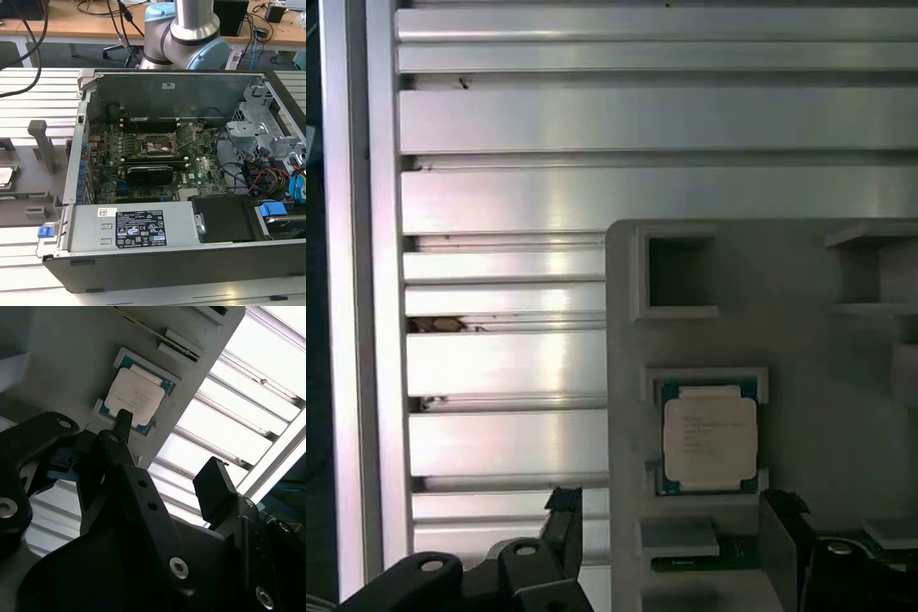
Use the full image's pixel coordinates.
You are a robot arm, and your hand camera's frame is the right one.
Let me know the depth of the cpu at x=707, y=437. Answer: 0.229 meters
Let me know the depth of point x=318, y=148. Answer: 1.084 meters
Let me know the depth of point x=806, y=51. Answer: 0.247 meters
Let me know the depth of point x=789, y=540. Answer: 0.115 meters
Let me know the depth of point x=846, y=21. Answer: 0.246 meters
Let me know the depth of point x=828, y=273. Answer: 0.240 meters
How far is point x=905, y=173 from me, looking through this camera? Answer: 0.245 meters
